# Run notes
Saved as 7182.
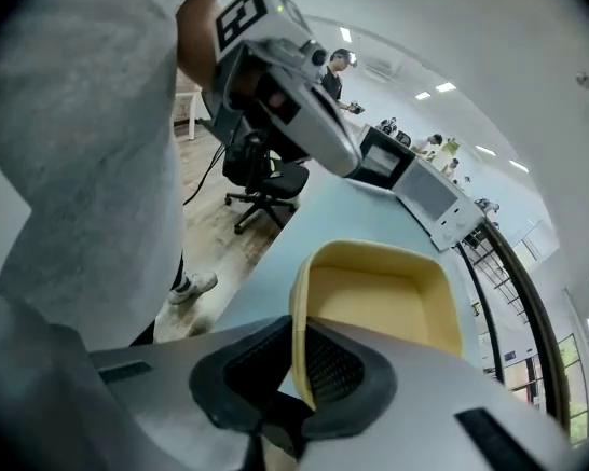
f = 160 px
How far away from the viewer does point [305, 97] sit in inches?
4 in.
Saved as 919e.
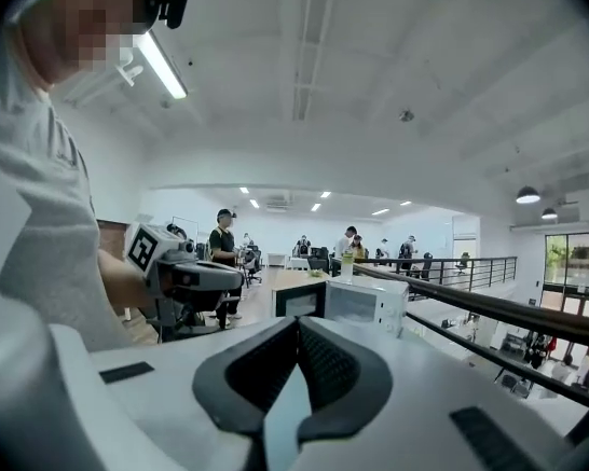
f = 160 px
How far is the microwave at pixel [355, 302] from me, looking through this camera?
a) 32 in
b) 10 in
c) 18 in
a
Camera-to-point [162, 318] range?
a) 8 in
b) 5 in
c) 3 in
a
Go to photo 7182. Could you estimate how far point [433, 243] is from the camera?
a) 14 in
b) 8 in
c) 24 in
c
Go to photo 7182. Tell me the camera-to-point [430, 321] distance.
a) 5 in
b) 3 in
a
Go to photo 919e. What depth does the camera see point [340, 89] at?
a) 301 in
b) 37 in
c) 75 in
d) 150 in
c
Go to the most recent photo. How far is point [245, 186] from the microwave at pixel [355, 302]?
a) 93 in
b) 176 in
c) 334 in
a
